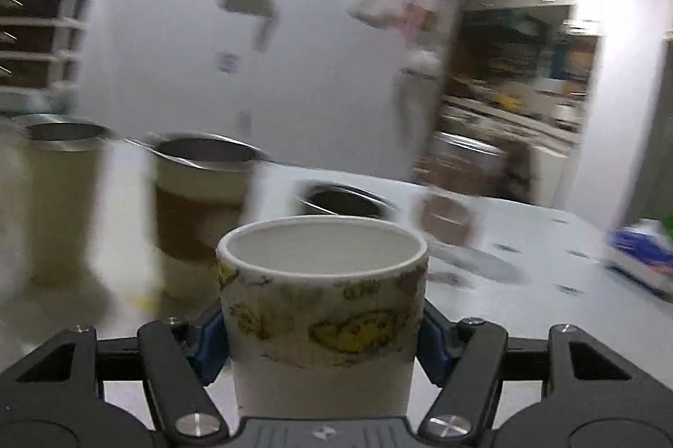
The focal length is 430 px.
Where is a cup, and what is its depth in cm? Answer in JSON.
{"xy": [322, 293], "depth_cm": 9.3}
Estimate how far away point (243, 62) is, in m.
1.18
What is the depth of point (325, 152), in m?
1.32
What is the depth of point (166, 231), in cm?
25.5
